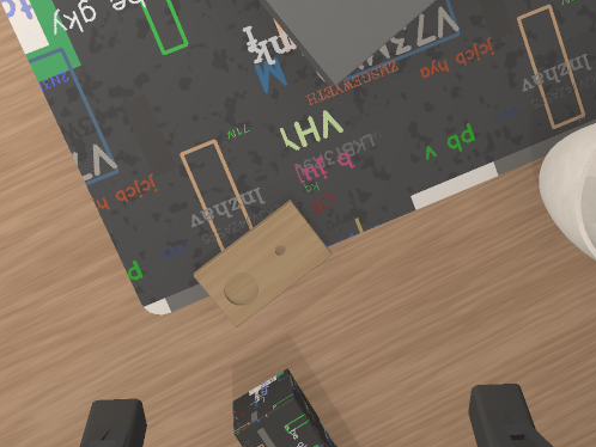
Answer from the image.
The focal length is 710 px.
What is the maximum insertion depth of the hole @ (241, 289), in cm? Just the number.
0.4
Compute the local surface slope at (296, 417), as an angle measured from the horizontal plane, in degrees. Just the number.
1
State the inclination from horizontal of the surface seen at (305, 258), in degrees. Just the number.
0
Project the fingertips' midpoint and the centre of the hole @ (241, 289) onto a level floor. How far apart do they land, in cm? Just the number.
7.2
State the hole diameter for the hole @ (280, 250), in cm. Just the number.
0.6
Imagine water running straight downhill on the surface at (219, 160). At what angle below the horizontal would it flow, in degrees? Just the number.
0
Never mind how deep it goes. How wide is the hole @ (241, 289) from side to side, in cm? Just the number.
2.1
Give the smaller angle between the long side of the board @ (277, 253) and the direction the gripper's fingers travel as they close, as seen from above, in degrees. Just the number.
35
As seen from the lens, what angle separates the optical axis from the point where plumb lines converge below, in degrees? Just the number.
13
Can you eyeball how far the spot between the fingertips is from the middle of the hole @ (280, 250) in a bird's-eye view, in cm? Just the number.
5.3
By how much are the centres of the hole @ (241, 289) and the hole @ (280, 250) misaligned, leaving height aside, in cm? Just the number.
3.4
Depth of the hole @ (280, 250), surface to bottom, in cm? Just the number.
0.5
